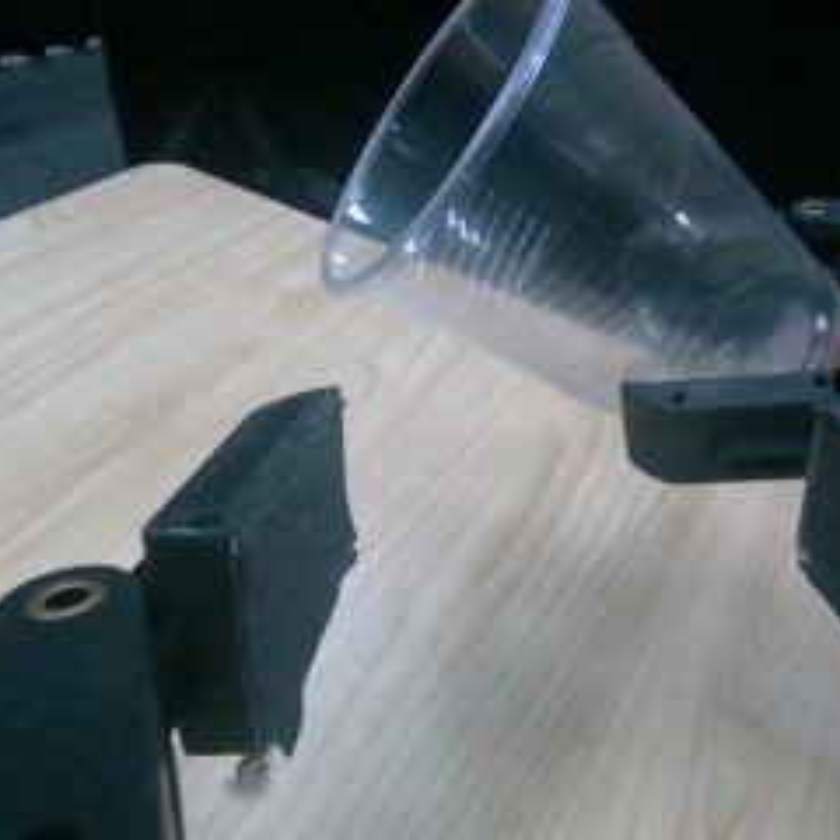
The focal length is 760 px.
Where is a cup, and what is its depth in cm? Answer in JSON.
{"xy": [589, 246], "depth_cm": 12.6}
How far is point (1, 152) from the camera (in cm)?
168.6
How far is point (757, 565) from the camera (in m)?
0.332
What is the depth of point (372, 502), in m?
0.326
